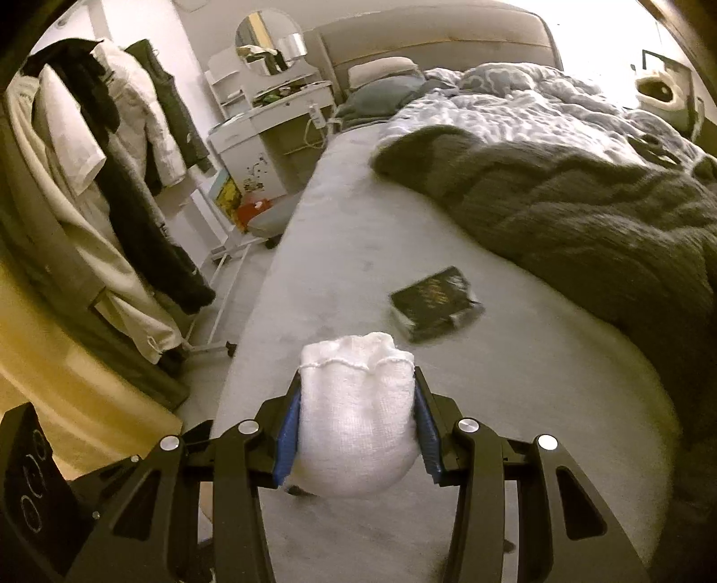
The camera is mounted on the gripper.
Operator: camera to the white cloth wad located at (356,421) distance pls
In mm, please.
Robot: 89 millimetres
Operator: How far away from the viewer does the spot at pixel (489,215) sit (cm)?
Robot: 26.2 centimetres
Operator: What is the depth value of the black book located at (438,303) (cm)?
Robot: 23.1 centimetres
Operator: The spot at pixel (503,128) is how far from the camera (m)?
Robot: 0.504 metres
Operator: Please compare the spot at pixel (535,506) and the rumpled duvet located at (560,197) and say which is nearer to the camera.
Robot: the spot at pixel (535,506)
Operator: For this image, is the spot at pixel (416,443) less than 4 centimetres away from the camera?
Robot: no
